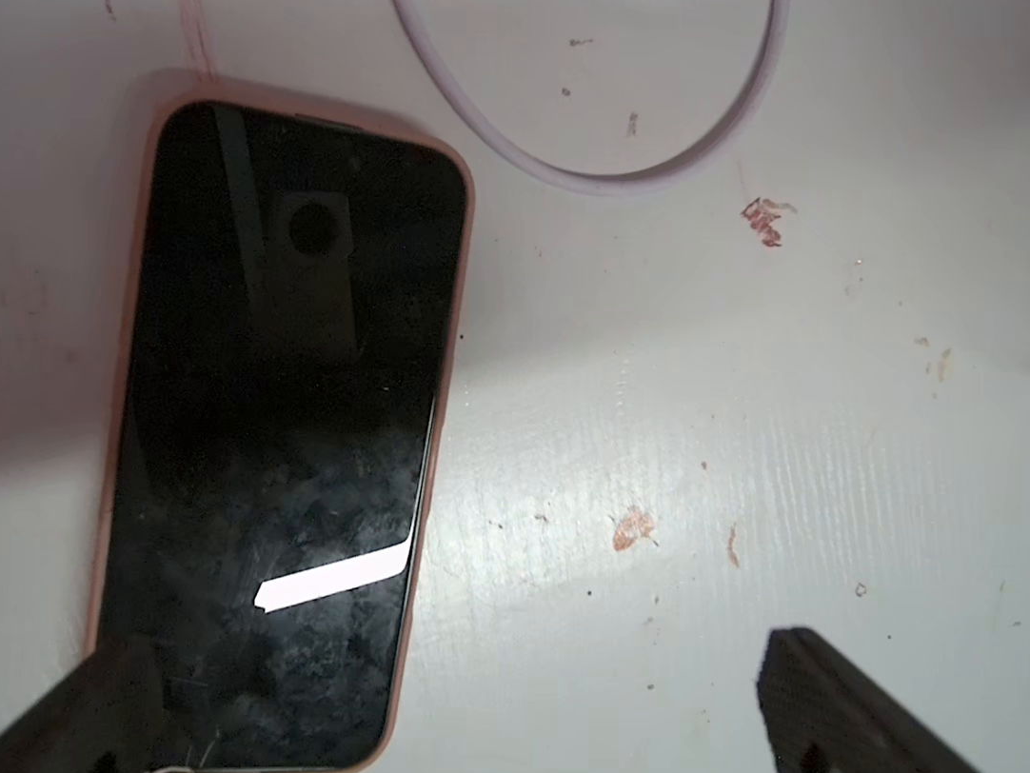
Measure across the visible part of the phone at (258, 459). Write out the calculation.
Physical span ~ 7.7 cm
Edges: (109, 440), (433, 482)
Apparent span = sqrt((433 - 109)**2 + (482 - 440)**2) = 327 px
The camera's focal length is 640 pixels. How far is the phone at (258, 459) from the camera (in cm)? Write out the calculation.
Distance from the camera = focal length * physical span / apparent span = 640 * 7.7 / 327 = 15.1 cm
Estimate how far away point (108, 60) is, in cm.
14.6
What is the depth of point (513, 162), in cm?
17.0
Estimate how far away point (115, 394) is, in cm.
14.8
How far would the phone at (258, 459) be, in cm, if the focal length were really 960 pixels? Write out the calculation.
Distance from the camera = focal length * physical span / apparent span = 960 * 7.7 / 327 = 22.6 cm
